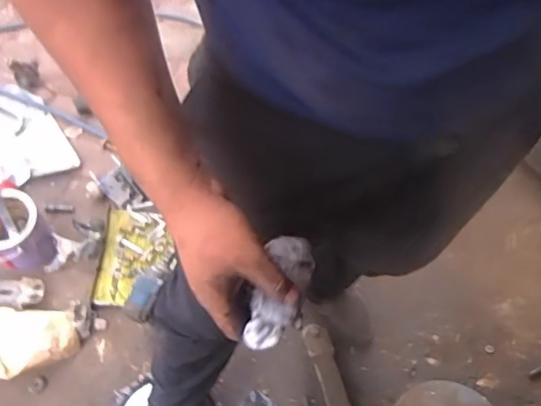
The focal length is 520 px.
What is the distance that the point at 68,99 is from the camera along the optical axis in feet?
5.131

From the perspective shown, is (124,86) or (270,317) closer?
(124,86)

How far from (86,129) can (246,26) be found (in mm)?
1220

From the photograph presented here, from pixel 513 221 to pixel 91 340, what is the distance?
3.745ft

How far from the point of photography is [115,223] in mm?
1324

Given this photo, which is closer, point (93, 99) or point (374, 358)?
point (93, 99)

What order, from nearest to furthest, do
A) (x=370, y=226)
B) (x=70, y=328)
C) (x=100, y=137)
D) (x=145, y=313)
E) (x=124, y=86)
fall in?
1. (x=124, y=86)
2. (x=370, y=226)
3. (x=145, y=313)
4. (x=70, y=328)
5. (x=100, y=137)

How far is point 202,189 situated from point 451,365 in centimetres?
102.3

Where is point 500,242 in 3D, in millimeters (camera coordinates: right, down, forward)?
(618, 110, 1379)

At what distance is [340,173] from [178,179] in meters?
0.198

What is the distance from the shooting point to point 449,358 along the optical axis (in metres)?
1.218

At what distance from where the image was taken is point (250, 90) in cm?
50.8

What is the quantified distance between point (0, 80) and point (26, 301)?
731mm

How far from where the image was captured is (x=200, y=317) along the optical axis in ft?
2.423

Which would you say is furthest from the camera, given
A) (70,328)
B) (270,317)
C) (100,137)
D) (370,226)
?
(100,137)

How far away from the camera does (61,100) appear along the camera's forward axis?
1.566 metres

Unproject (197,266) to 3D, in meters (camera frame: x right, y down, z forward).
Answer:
(-0.059, 0.052, 0.410)

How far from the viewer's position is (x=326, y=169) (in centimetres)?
53.4

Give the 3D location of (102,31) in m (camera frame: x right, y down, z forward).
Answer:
(-0.116, -0.116, 0.375)

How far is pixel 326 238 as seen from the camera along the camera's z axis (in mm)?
714

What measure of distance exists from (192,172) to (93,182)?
1028mm

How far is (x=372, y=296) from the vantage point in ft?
4.187

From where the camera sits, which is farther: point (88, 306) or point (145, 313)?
point (88, 306)
